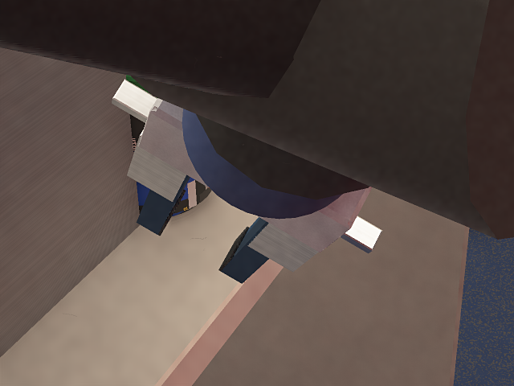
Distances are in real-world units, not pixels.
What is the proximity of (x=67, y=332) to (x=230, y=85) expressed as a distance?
40.6 cm

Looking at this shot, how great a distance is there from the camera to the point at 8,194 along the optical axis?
0.553 m

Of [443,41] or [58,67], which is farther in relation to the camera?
[58,67]

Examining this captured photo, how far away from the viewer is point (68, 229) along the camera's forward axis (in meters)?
0.611

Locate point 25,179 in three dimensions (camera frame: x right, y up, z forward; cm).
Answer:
(-12.0, 0.7, 56.3)

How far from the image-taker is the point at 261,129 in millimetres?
240

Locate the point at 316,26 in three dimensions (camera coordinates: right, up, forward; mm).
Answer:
(11, 31, 203)

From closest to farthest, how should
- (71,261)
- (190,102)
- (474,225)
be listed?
(474,225) → (190,102) → (71,261)

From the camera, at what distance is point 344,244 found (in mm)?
1204

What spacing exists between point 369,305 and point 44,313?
673mm

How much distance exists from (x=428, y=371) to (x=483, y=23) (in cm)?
109.8

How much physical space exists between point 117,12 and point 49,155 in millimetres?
395

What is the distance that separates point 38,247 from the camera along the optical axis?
0.588 meters

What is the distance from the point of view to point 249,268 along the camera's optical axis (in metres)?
0.481

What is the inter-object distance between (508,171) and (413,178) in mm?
19

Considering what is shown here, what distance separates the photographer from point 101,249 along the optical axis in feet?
2.126

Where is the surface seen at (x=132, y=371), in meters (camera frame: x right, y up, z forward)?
(-0.065, -0.094, 0.570)

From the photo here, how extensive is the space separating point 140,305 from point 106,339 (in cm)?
3.3

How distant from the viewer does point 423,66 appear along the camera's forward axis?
190mm

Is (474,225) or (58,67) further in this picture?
(58,67)

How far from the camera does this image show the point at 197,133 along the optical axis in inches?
12.71

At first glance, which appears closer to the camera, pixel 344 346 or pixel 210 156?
pixel 210 156

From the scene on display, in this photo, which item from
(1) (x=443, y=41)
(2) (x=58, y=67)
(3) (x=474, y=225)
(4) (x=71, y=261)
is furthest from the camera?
(4) (x=71, y=261)
